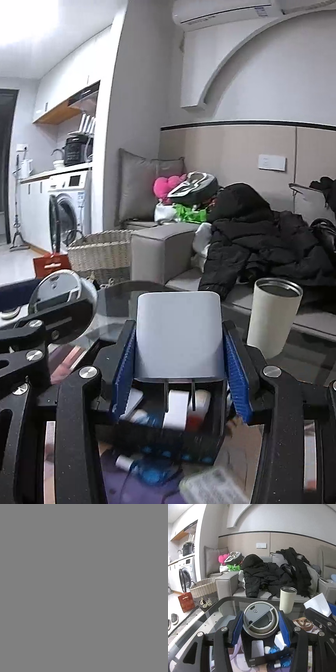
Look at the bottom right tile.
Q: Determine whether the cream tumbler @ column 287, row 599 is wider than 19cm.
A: No.
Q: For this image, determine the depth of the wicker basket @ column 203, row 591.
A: 92cm.
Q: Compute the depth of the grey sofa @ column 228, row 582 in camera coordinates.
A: 80cm.
